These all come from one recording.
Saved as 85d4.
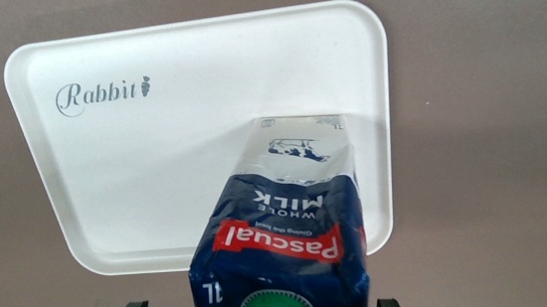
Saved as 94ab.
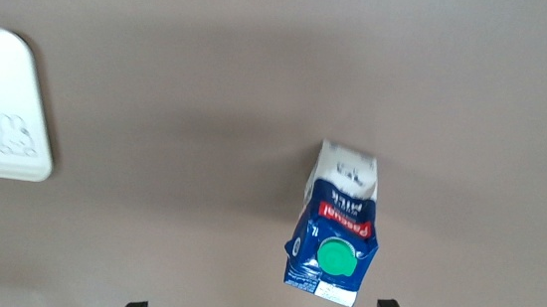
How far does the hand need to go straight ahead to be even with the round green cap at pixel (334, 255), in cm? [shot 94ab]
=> approx. 17.4 centimeters
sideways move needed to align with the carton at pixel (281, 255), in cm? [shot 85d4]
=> 0.8 centimeters to the right
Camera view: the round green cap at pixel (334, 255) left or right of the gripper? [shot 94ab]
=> right
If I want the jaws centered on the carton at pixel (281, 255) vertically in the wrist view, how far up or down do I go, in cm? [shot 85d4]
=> 2.5 centimeters up
